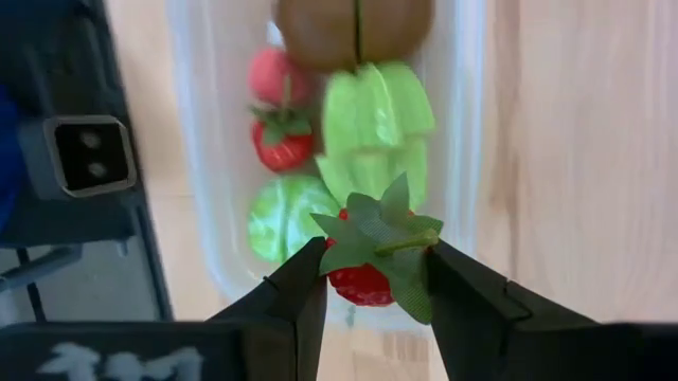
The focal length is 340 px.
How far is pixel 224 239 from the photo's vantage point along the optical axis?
228 millimetres

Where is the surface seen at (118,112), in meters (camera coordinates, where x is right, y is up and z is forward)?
(-0.145, 0.052, 0.222)

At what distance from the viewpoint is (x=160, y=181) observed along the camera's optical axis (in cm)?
23.2

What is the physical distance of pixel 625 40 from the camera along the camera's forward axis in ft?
0.474

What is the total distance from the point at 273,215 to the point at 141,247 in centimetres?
14.9

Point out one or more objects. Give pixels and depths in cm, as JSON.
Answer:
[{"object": "brown kiwi", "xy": [351, 25], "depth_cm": 12.8}]

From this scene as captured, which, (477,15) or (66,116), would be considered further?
(66,116)

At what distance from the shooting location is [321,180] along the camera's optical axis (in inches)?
6.53

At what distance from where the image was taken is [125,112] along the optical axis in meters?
0.225

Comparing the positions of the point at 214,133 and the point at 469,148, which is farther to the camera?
the point at 214,133

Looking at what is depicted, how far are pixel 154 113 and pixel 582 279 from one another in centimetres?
26.6

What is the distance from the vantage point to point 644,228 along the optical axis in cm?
15.9

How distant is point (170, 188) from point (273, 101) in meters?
0.114

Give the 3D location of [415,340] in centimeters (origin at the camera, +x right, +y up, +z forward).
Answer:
(4.5, -8.9, 20.5)

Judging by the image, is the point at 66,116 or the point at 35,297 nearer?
the point at 66,116

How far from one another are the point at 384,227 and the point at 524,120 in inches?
4.43

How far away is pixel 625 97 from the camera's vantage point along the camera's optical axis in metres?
0.149

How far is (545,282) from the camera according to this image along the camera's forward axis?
17.7 centimetres
